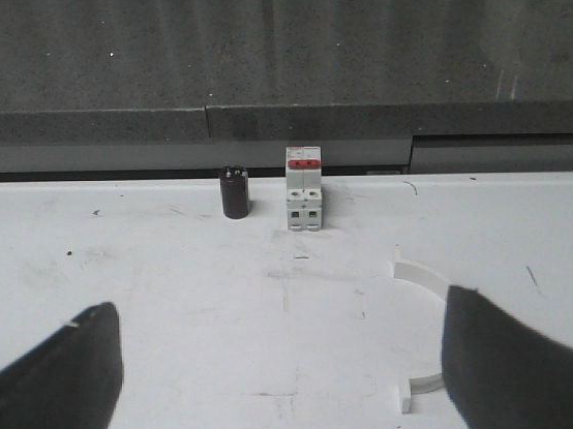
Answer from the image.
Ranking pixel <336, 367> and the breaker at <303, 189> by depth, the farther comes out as the breaker at <303, 189>.
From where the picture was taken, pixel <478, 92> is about 53.8 centimeters away.
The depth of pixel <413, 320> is 43.6 centimeters.
